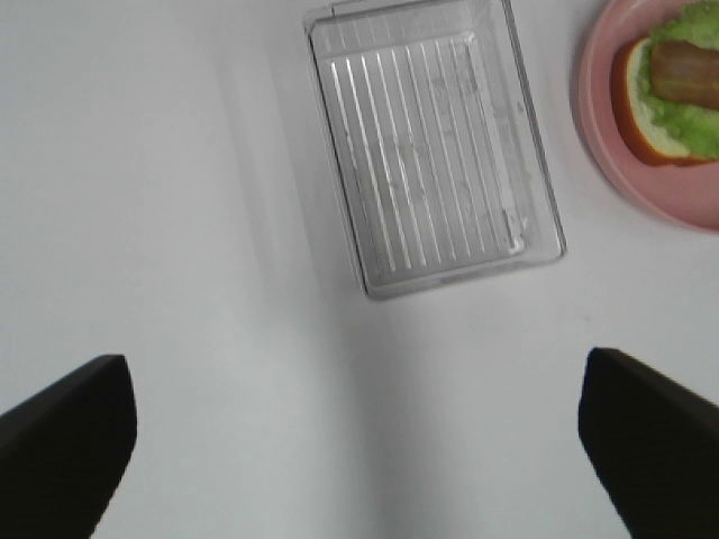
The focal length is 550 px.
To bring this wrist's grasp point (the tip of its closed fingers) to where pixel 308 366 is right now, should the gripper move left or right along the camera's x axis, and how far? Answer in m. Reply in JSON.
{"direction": "left", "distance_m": 0.034}

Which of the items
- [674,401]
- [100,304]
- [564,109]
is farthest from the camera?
[564,109]

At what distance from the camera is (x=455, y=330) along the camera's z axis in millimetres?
395

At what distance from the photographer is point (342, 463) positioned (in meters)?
0.38

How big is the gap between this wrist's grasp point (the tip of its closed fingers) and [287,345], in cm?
27.1

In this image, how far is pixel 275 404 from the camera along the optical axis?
38.2 cm

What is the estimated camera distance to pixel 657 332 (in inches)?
15.98

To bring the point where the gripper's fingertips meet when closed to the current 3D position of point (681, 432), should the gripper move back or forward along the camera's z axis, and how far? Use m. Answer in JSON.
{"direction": "back", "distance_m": 0.032}

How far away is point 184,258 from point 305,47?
17.2 cm

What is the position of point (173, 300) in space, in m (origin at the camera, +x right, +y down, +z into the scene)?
(-0.126, 0.038, 0.381)

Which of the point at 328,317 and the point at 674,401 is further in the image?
the point at 328,317

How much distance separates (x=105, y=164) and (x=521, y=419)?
340mm

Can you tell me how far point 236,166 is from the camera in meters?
0.39

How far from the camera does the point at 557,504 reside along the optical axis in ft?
1.28

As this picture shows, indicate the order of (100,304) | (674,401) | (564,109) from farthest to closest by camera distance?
(564,109)
(100,304)
(674,401)

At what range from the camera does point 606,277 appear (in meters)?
0.41

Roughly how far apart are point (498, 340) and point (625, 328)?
9.4cm

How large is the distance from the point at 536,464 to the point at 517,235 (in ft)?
0.53

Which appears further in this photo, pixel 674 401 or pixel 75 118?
pixel 75 118

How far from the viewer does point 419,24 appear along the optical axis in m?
0.39

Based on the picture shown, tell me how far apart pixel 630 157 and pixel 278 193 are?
25.5 cm

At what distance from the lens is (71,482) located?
96 mm

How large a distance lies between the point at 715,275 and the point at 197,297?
0.38m

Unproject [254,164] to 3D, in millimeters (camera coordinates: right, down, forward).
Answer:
(-72, -57, 391)

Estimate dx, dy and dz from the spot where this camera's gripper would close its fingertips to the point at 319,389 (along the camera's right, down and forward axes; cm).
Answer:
(-2.6, 6.8, 26.4)

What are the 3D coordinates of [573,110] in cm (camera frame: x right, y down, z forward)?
(15.9, -9.9, 41.1)
